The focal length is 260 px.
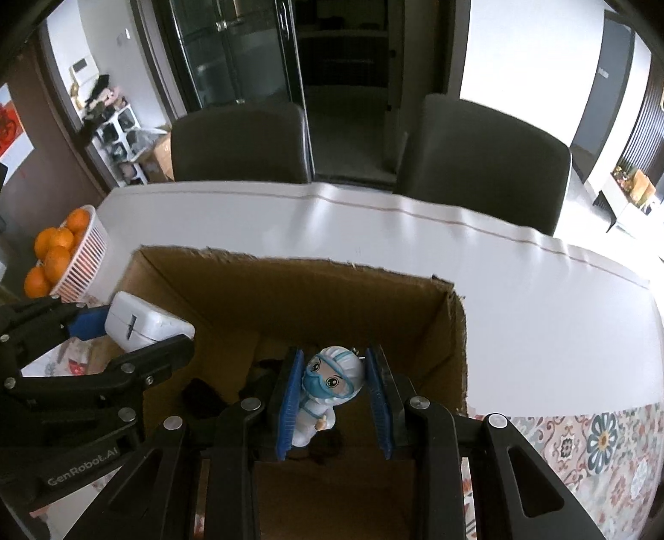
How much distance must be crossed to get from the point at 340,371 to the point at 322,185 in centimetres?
35.7

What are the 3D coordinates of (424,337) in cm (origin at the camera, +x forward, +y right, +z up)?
(17.8, 6.7, -4.8)

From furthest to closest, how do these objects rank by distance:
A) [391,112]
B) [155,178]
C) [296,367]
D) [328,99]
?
[328,99] > [155,178] > [391,112] > [296,367]

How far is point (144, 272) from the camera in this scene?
0.176 meters

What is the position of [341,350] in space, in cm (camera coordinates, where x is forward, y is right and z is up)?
(11.1, 0.4, -3.5)

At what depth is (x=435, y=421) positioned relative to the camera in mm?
62

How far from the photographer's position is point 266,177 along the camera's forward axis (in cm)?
46.7

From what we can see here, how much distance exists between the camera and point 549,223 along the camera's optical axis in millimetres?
431

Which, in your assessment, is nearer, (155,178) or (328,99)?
(155,178)

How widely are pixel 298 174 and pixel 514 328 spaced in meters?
0.416

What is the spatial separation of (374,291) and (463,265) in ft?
0.737

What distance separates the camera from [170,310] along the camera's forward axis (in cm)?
21.2

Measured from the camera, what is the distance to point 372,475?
180 millimetres

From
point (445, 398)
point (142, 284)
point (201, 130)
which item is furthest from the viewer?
point (201, 130)

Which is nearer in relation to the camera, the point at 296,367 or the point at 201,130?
the point at 296,367

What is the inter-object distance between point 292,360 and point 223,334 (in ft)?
0.683

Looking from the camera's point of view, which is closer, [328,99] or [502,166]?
[502,166]

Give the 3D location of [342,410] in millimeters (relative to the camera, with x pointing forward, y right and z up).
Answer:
(219, 9, -130)

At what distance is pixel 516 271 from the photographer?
0.999 ft

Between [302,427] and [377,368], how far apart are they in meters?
0.046

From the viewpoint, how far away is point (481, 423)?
0.065 meters

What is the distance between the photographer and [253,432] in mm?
63

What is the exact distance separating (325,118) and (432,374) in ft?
7.643
